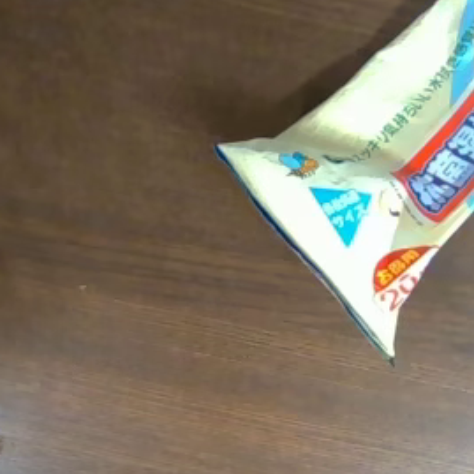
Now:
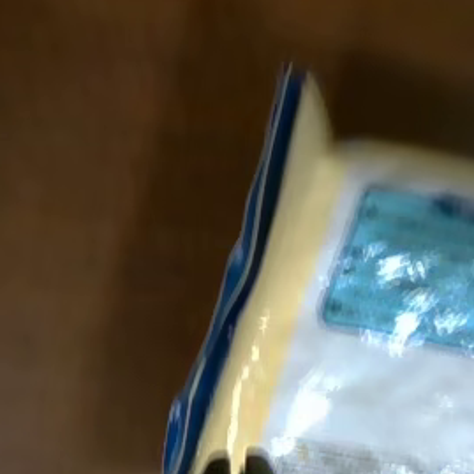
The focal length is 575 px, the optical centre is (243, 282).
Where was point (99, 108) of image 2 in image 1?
[330, 71]
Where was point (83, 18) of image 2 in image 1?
[328, 33]
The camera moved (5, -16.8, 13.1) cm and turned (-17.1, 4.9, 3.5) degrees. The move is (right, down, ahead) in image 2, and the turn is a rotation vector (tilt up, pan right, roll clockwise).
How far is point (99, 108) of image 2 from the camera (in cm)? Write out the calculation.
Same point in image 1: (330, 71)
Lens distortion: small
With the camera's turn undone = (330, 71) rotated by (17.1, -4.9, -3.5) degrees = (270, -157)
Parallax in y = -157 − 108 = -265 px
Pixels from centre = -157 − 282 = -439 px
Depth = (focal length × move down − pixels from centre × move ahead) ÷ parallax = (575 × (-16.8) − (-439) × 13.1) ÷ (-265) = (-9660 − (-5750.9)) ÷ (-265) = -3909.1 ÷ (-265) = 14.8 cm
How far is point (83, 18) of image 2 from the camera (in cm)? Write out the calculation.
Same point in image 1: (328, 33)
Lens distortion: small
With the camera's turn undone = (328, 33) rotated by (17.1, -4.9, -3.5) degrees = (266, -210)
Parallax in y = -210 − 18 = -228 px
Pixels from centre = -210 − 282 = -492 px
Depth = (focal length × move down − pixels from centre × move ahead) ÷ parallax = (575 × (-16.8) − (-492) × 13.1) ÷ (-228) = (-9660 − (-6445.2)) ÷ (-228) = -3214.8 ÷ (-228) = 14.1 cm
